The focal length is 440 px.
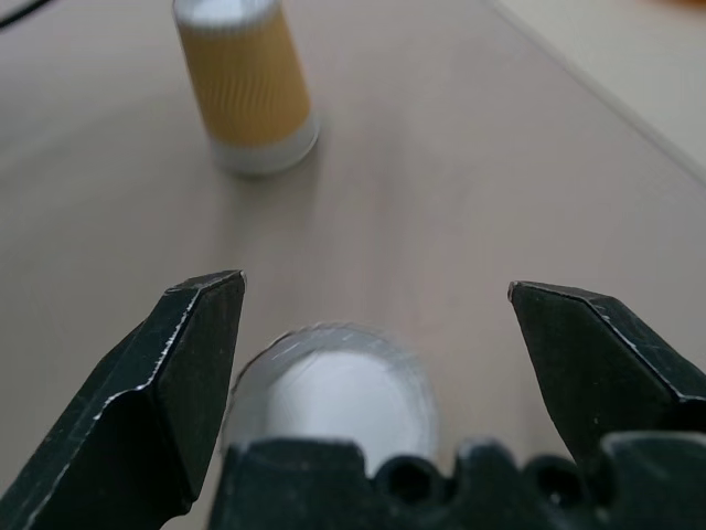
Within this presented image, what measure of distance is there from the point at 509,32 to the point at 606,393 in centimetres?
34.6

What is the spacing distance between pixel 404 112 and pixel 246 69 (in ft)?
0.388

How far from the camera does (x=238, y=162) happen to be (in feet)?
0.830

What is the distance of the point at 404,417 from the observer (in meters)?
0.120

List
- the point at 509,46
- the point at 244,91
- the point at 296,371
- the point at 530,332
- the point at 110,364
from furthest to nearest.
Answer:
the point at 509,46, the point at 244,91, the point at 296,371, the point at 530,332, the point at 110,364

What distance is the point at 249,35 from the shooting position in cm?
20.5

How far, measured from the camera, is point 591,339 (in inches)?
2.88

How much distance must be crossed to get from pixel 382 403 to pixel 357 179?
16.9 centimetres

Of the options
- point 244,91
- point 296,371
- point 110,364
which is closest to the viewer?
point 110,364

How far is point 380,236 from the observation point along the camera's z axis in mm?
241

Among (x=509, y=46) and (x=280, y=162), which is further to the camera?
(x=509, y=46)

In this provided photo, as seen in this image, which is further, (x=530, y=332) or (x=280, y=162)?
(x=280, y=162)

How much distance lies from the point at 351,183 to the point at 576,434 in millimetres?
204

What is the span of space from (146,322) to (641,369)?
7.5 cm

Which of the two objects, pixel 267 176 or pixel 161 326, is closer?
pixel 161 326

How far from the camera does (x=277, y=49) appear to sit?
8.57 inches

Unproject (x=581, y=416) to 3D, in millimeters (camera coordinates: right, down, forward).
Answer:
(41, 27, 76)

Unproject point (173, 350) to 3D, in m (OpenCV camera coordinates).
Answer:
(-0.025, 0.013, 0.063)

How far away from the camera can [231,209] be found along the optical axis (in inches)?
10.20

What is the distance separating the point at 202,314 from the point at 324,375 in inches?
2.23

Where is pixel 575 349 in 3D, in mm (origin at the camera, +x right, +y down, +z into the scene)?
(41, 16, 78)

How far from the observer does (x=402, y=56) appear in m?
0.328

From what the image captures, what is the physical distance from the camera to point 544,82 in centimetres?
30.4
